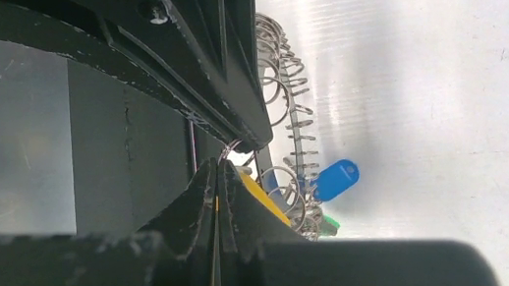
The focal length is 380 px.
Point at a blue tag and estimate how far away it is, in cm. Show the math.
Pixel: (340, 176)
Edges: (314, 193), (356, 165)
Apparent size = sqrt((356 - 314)**2 + (193 - 165)**2) = 50 px
Real size ~ 4.1 cm
Depth = focal length * real size / apparent size = 380 * 4.1 / 50 = 31.2 cm
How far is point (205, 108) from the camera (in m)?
0.137
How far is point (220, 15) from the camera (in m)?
0.130
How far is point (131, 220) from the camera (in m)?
0.372
